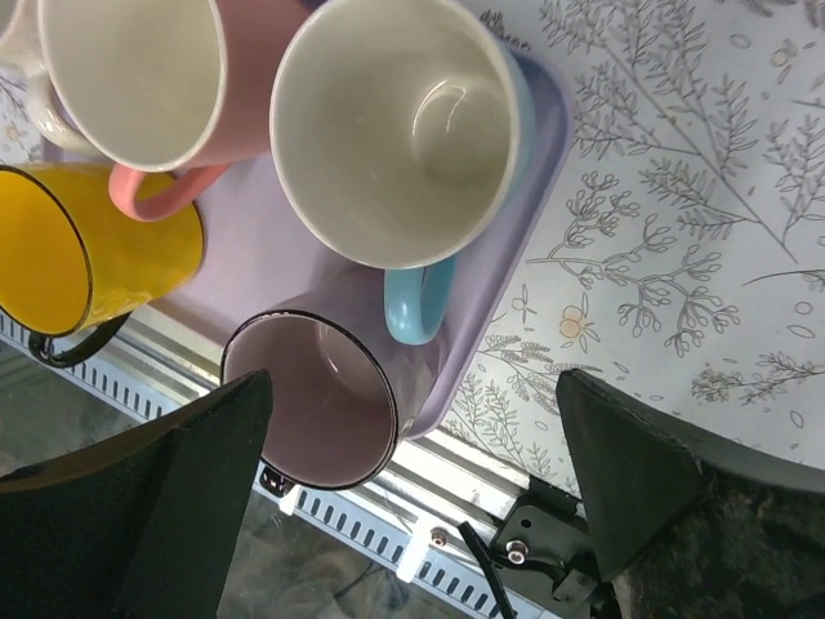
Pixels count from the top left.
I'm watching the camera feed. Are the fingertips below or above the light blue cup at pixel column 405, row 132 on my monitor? Below
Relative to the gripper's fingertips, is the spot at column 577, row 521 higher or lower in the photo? Lower
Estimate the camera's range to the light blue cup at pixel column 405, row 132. 234 millimetres
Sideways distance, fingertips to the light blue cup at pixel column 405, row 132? Left by 5 millimetres
